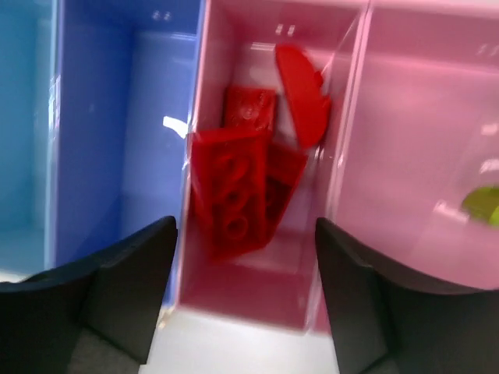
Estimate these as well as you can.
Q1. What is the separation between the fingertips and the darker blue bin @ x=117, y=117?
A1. 12.8 cm.

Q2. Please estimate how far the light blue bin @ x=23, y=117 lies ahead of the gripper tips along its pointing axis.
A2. 9.8 cm.

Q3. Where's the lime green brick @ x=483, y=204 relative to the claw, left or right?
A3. Right.

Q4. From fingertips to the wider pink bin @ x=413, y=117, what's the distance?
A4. 13.9 cm.

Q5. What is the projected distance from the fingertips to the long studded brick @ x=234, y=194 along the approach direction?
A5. 1.8 cm.

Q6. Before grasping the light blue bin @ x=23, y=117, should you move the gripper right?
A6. No.

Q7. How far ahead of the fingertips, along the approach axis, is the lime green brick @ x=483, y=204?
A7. 3.2 cm.

